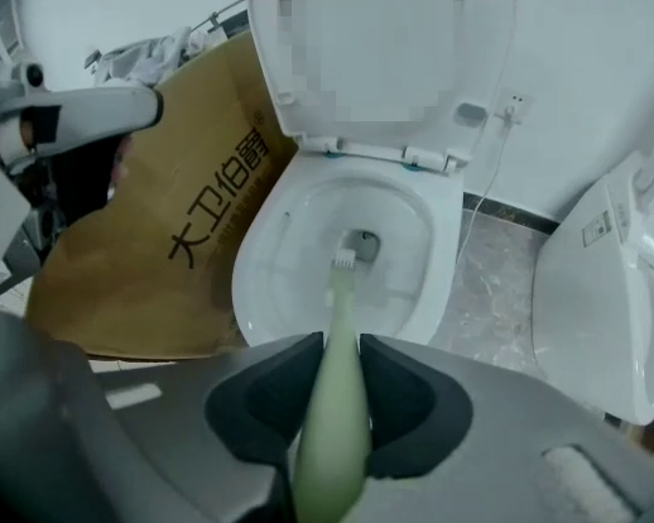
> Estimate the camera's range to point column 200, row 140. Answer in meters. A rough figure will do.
0.28
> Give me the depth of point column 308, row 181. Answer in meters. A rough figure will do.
0.37
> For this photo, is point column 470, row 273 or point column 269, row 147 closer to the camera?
point column 269, row 147
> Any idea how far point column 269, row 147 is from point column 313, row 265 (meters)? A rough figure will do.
0.32
